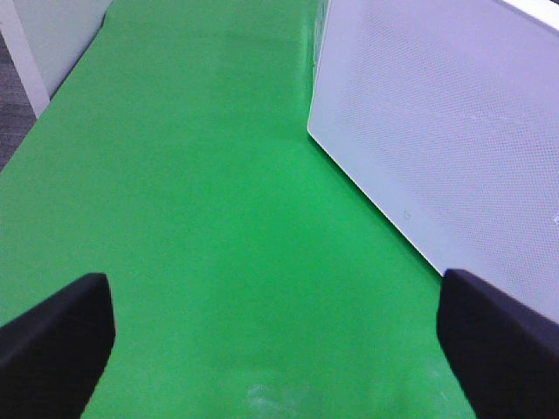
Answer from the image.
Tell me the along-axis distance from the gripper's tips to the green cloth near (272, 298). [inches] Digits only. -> 9.6
